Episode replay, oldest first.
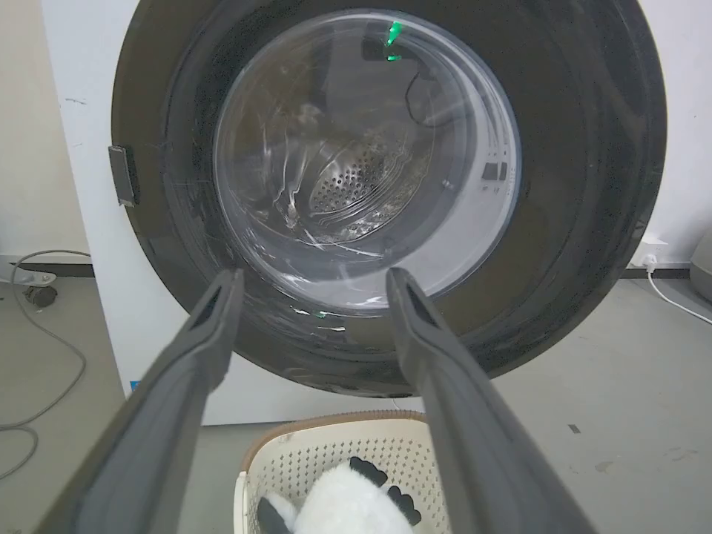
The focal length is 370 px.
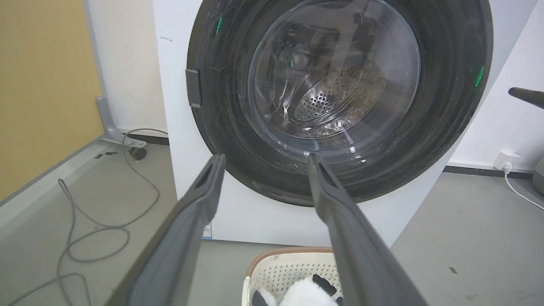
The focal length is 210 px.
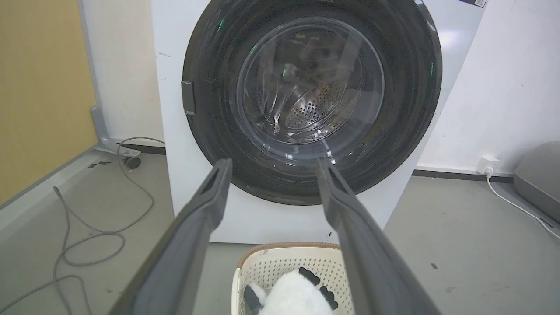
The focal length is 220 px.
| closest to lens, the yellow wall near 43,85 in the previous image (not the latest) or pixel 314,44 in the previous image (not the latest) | Pixel 314,44 in the previous image (not the latest) |
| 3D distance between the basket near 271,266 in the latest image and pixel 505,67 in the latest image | 131.4 centimetres |
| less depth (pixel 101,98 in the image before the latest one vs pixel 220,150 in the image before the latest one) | Pixel 220,150 in the image before the latest one |
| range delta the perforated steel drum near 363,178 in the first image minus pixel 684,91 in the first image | -55.4 centimetres |
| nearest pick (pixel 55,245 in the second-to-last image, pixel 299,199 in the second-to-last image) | Pixel 299,199 in the second-to-last image |
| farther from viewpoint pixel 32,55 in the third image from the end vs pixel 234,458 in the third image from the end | Pixel 32,55 in the third image from the end |
